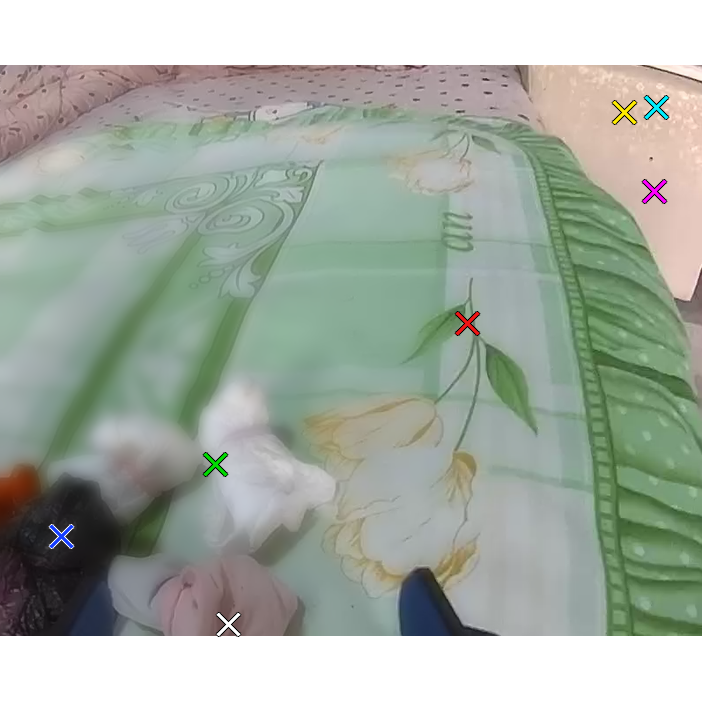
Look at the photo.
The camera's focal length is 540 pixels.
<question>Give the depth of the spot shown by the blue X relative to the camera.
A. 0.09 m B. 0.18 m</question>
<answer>B</answer>
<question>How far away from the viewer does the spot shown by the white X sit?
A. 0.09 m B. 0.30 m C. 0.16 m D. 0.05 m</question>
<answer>C</answer>
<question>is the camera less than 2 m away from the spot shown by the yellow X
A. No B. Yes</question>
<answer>B</answer>
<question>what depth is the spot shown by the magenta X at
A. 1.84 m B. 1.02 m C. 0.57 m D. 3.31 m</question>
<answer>B</answer>
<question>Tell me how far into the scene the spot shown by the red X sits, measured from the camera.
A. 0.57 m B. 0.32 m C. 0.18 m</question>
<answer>B</answer>
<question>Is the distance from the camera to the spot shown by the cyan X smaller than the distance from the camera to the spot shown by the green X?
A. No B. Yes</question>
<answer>A</answer>
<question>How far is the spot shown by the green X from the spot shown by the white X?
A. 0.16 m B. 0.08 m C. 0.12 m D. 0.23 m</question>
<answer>B</answer>
